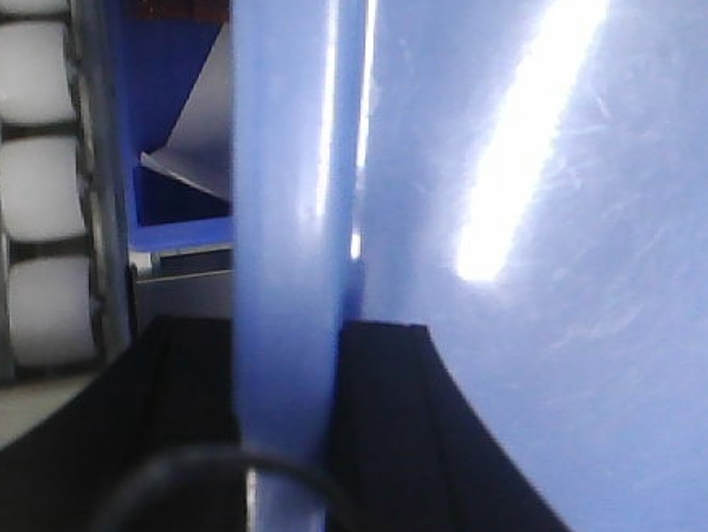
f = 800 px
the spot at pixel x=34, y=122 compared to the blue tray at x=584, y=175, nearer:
blue tray at x=584, y=175
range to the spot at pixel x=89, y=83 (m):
0.232
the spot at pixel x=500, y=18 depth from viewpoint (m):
0.138
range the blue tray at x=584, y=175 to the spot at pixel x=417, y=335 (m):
0.062
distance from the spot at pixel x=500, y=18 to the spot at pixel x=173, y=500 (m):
0.100
